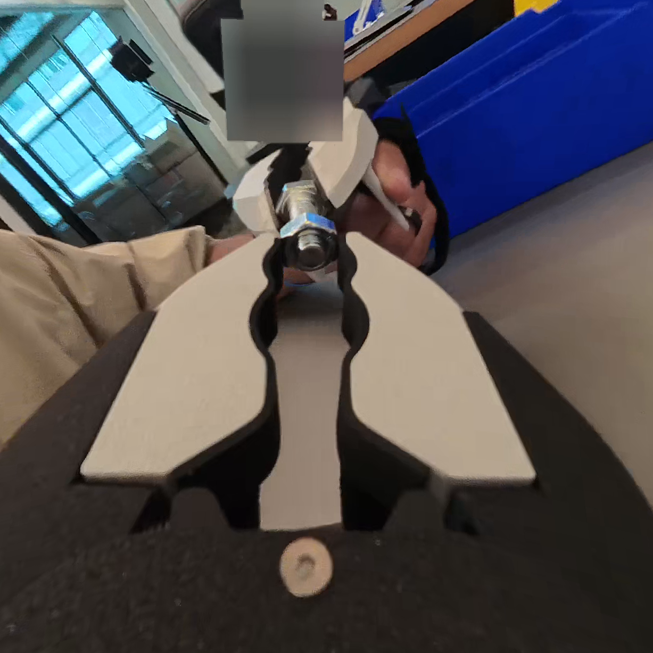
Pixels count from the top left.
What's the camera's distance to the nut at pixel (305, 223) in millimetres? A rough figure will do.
about 127 mm

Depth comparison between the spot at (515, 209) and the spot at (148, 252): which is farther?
the spot at (148, 252)

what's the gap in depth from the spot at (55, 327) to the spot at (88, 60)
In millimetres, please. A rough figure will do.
about 3612 mm

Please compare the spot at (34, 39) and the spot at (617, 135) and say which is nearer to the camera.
the spot at (617, 135)

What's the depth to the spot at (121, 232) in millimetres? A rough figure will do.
about 4374 mm

